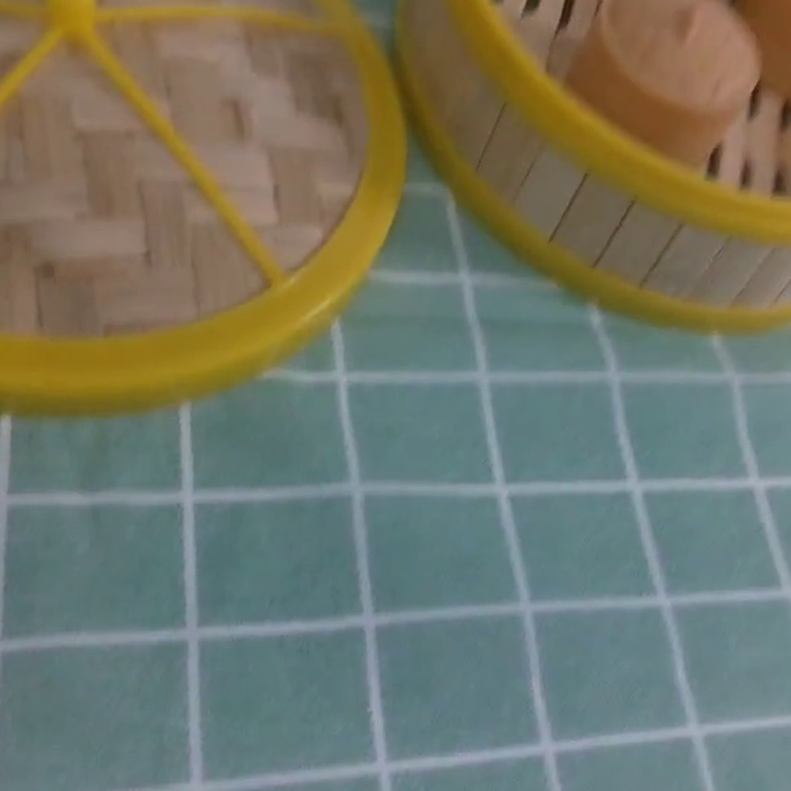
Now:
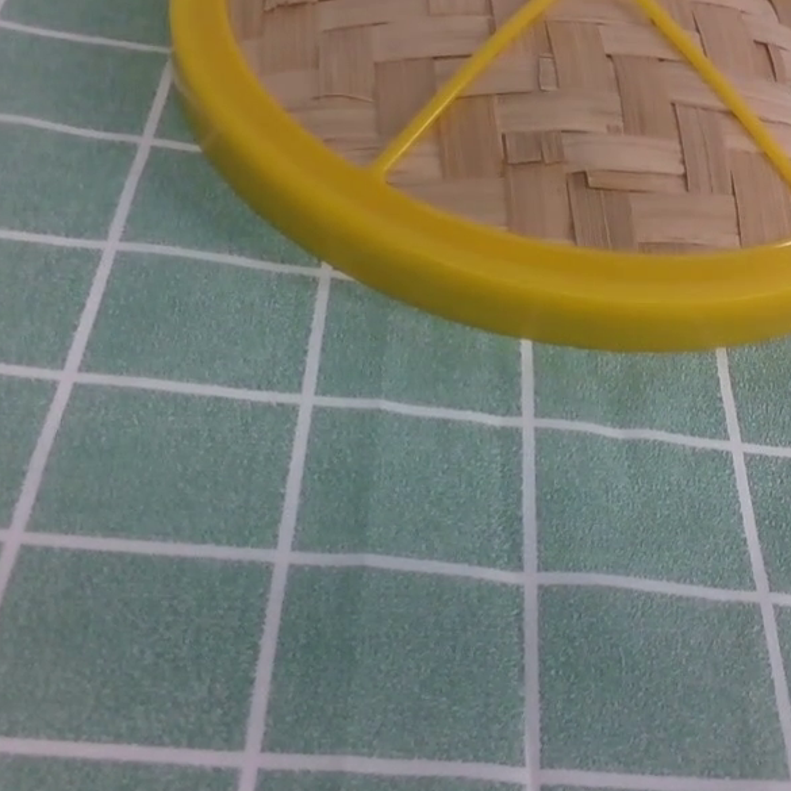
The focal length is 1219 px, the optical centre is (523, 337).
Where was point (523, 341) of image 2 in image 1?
[3, 417]
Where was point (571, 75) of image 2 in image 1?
[41, 163]
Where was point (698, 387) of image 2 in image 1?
[161, 443]
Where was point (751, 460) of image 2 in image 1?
[199, 508]
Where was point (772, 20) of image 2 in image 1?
[247, 69]
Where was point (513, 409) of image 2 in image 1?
out of view
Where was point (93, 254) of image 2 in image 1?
out of view
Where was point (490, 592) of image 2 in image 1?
out of view
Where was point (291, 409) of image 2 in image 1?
out of view
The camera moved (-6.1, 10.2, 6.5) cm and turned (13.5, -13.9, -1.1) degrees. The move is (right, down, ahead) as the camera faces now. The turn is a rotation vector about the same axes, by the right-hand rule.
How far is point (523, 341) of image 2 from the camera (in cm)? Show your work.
In image 1: (3, 417)
Lens distortion: small
Without the rotation = (3, 417) rotated by (-13.5, 13.9, 1.1) degrees = (308, 693)
Parallax in y = 693 - 341 = 352 px
Pixels from centre = 693 - 337 = 356 px
Depth = (focal length × move down - pixels from centre × move ahead) / parallax = (1219 × 10.2 - 356 × 6.5) / 352 = (12433.8 - 2314) / 352 = 10119.8 / 352 = 28.7 cm
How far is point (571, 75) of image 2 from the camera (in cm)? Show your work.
In image 1: (41, 163)
Lens distortion: small
Without the rotation = (41, 163) rotated by (-13.5, 13.9, 1.1) degrees = (362, 449)
Parallax in y = 449 - 75 = 374 px
Pixels from centre = 449 - 337 = 112 px
Depth = (focal length × move down - pixels from centre × move ahead) / parallax = (1219 × 10.2 - 112 × 6.5) / 374 = (12433.8 - 728) / 374 = 11705.8 / 374 = 31.3 cm
